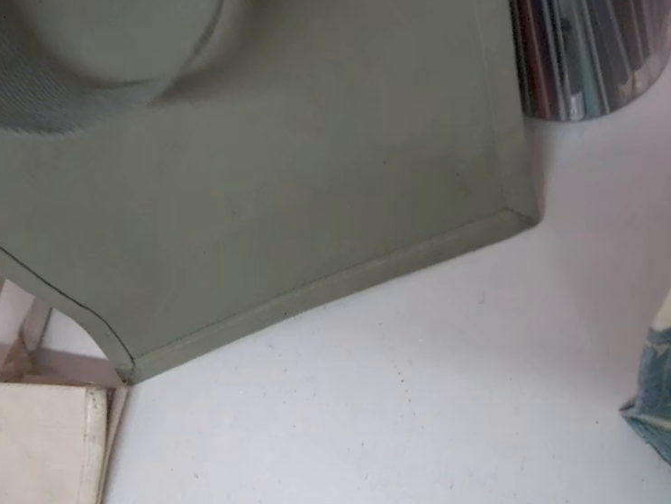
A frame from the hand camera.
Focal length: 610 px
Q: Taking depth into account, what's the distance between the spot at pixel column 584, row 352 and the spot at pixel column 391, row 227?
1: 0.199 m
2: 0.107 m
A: 2
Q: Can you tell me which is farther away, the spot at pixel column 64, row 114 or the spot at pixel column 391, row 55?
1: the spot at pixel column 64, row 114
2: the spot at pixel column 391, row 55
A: 2
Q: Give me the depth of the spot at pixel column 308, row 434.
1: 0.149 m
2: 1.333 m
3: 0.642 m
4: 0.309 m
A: 4
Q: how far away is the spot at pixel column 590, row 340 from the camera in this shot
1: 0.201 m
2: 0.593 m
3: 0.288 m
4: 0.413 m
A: 3
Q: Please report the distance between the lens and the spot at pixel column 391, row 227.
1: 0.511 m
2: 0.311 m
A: 2
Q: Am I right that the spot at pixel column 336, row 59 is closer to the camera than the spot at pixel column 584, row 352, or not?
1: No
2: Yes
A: 2
